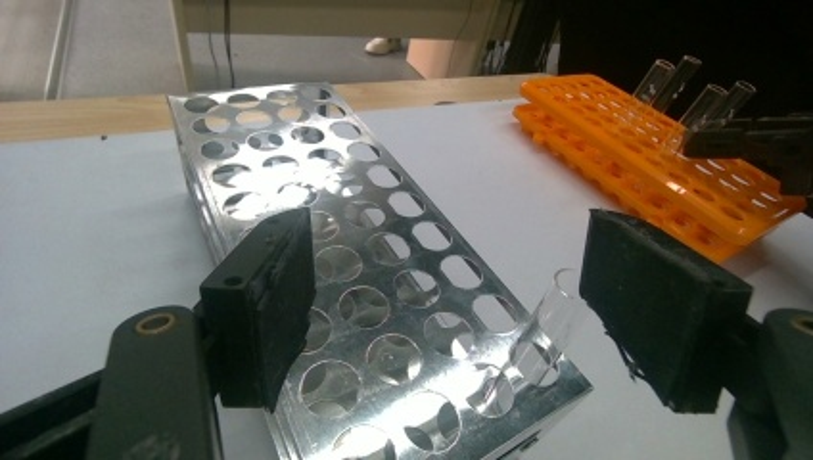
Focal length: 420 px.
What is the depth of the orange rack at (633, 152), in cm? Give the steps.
Actual span ≈ 23.5 cm
Edge pixels: (523, 91), (766, 233)
Apparent span = √((766 − 523)² + (233 − 91)²) = 281 px
Distance from the camera = focal length × actual span ÷ apparent span = 420 × 23.5 ÷ 281 = 35.1 cm
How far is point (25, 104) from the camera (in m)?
0.359
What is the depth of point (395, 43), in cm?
247.3
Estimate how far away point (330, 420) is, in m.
0.124
